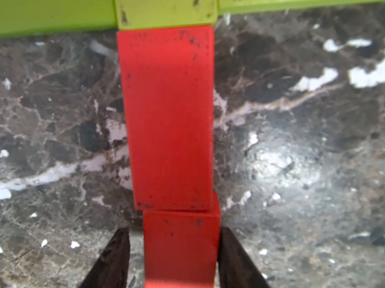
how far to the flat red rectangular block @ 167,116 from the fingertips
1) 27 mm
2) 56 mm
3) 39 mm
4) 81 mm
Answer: 2
